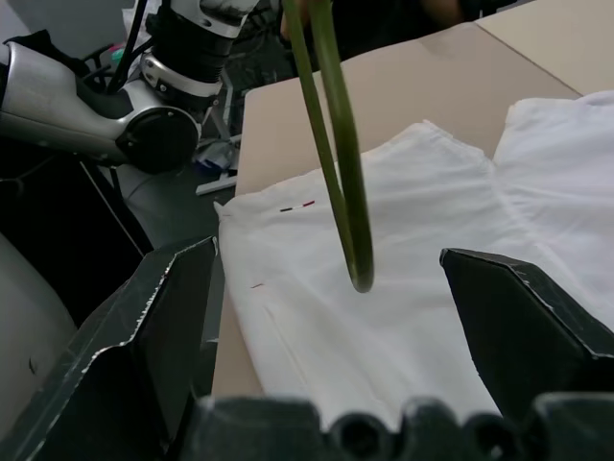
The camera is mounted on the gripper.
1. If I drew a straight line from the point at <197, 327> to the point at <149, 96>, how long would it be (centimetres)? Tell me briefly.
Close to 27.9 centimeters.
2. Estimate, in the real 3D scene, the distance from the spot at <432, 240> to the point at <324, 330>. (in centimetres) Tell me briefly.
It comes to 11.2 centimeters.
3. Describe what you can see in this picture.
Your open dark gripper is above a tan table with white fabric spread on it, with a green loop-shaped object hanging in front of the camera and part of a silver and black robot arm at the upper left.
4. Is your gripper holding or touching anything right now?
No, your gripper's jaws are open with nothing held between them.
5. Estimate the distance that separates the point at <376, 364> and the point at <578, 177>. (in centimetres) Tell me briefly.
It's about 21.9 centimeters.
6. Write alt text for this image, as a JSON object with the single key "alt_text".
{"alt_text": "Wrist camera view of an open dark gripper over white fabric on a tan table, with a green loop hanging in view and a robot arm at the upper left."}
